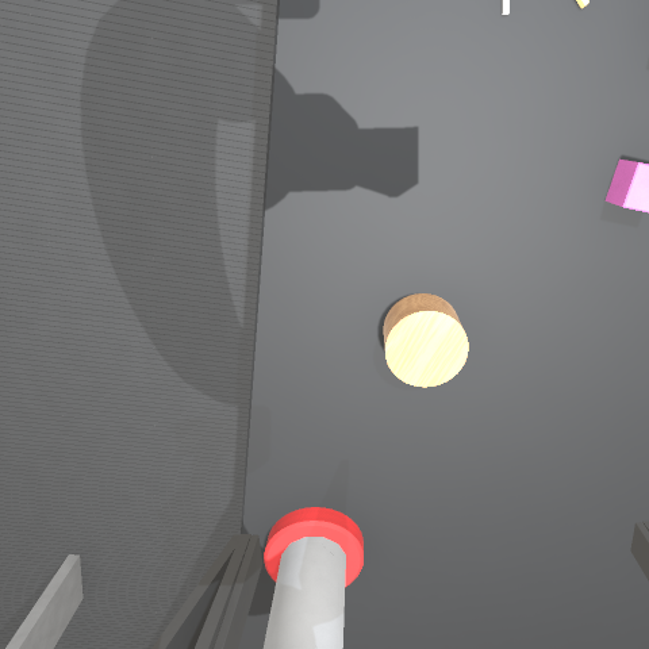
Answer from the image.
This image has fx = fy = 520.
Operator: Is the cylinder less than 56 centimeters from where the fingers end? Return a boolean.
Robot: True
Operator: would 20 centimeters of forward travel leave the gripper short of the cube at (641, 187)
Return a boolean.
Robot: True
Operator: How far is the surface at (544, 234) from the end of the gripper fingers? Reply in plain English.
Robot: Looks like 32.8 centimeters.
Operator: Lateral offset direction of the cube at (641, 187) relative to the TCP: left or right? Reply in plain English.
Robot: Right, that's it.
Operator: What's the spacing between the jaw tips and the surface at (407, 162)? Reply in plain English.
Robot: It measures 30.9 centimeters.
